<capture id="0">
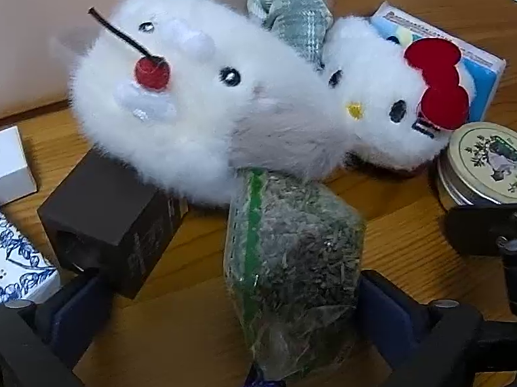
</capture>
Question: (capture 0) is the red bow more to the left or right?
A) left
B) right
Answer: B

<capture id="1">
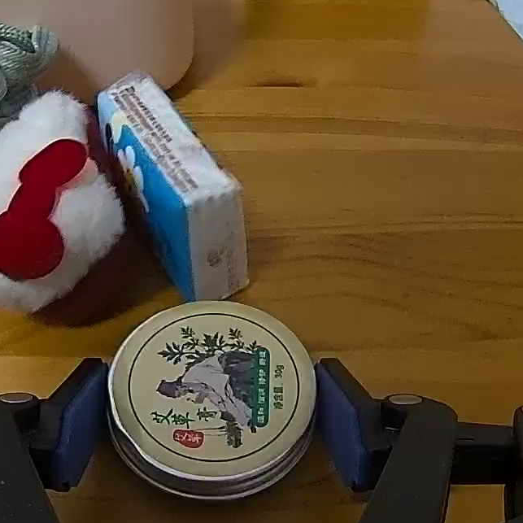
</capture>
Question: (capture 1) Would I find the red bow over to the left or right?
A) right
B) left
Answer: B

